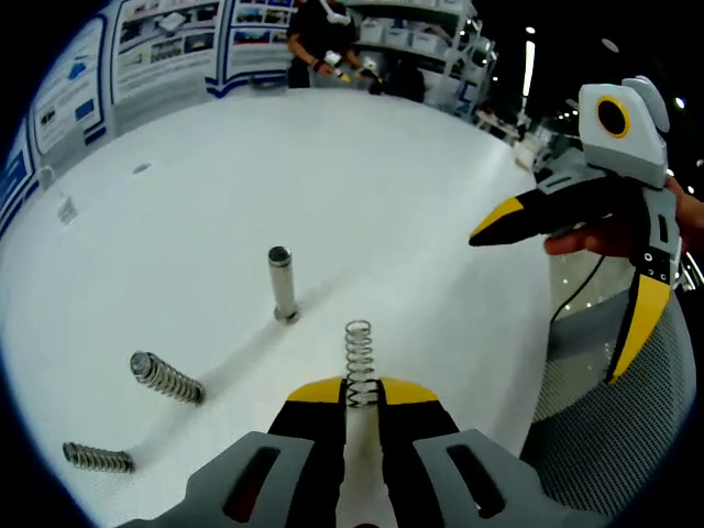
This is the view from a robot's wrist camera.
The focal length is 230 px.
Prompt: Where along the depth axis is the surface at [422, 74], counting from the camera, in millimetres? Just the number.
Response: 1587

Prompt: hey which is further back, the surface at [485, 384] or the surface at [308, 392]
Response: surface at [485, 384]

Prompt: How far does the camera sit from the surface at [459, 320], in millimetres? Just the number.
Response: 171

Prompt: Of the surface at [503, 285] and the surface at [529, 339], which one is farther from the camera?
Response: surface at [503, 285]

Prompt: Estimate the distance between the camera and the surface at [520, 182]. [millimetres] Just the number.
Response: 517

